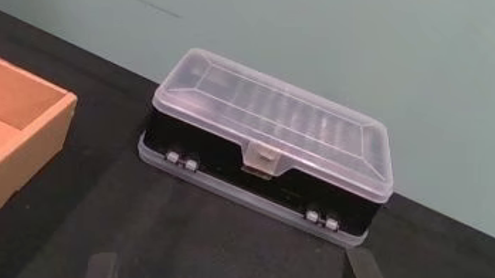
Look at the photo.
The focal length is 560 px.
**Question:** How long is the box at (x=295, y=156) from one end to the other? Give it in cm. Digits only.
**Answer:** 15.1

